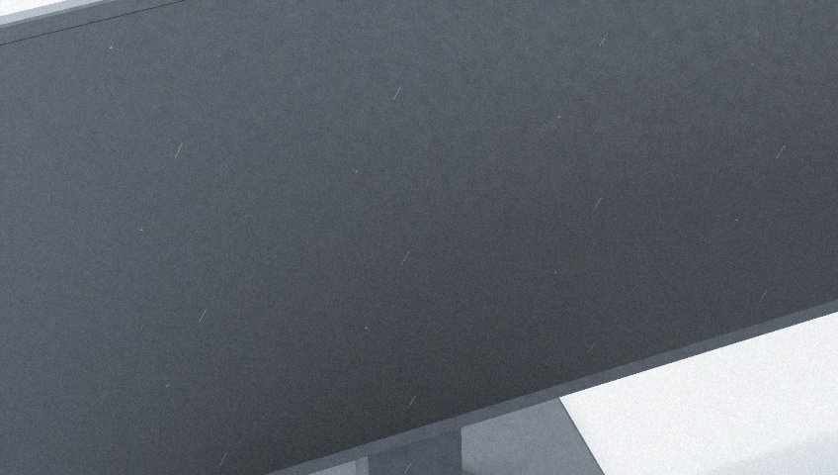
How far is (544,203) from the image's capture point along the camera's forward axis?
1012 mm

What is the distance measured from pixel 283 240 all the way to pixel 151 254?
0.212 ft

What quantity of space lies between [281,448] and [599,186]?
216mm

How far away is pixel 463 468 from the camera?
3.842 ft

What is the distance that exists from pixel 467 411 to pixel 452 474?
0.062m

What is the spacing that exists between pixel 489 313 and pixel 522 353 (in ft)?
0.138

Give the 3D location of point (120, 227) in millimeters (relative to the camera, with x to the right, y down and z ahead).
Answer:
(-136, -5, 921)

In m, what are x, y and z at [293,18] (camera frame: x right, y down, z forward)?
(-0.055, -0.095, 0.881)

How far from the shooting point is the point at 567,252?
104.2 cm

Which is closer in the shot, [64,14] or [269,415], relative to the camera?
[64,14]

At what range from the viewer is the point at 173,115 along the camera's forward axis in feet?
2.923

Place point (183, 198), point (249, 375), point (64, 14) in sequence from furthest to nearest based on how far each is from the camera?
1. point (249, 375)
2. point (183, 198)
3. point (64, 14)

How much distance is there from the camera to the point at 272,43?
88.5 centimetres

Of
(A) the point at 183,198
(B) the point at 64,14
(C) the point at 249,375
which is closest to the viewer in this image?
(B) the point at 64,14

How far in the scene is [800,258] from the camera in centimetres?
111.4

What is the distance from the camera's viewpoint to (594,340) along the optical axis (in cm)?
109.5

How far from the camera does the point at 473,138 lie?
96.6 centimetres

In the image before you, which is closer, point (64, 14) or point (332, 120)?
point (64, 14)

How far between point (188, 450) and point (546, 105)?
25.7cm

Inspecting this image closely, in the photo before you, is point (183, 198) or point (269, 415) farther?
point (269, 415)

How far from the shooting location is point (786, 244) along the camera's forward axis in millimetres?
1102

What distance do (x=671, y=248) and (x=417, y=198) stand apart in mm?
165

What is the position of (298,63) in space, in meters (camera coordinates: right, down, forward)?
(-0.053, -0.077, 0.898)
